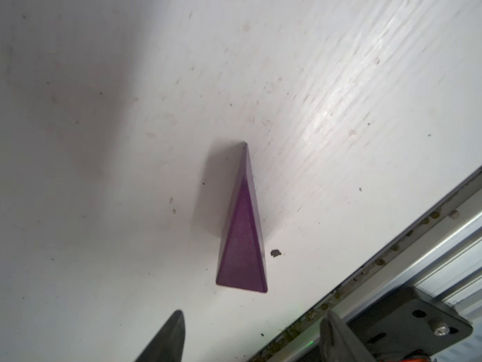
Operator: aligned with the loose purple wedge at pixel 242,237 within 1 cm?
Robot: no
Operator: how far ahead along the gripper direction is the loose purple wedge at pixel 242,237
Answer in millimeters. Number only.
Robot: 16
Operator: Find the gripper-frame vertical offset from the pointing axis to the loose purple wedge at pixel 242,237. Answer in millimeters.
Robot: up by 27
